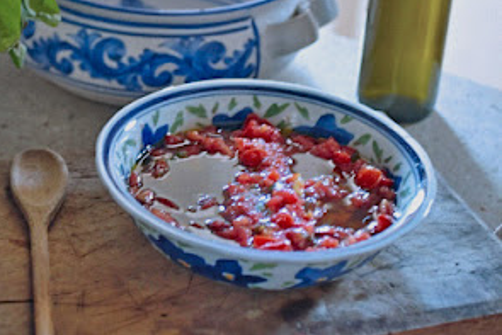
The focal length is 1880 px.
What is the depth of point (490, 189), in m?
1.53
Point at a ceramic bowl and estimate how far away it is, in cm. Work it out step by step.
Position in the image: (279, 111)
Opposite edges: (96, 155), (433, 196)
Size in the image = √((433 - 96)² + (196 - 155)²) = 339 px
True size ≈ 25.5 cm
Depth = focal length · true size / size in the image = 1880 · 25.5 / 339 = 141.4 cm
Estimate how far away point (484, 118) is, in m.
1.64
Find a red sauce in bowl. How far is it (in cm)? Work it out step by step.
Position in the image: (264, 187)
Opposite edges: (131, 174), (393, 201)
Size in the image = √((393 - 131)² + (201 - 174)²) = 263 px
True size ≈ 19.6 cm
Depth = focal length · true size / size in the image = 1880 · 19.6 / 263 = 140.1 cm
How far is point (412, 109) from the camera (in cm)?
161.9
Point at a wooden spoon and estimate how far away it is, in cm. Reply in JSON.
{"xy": [38, 215], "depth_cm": 138.3}
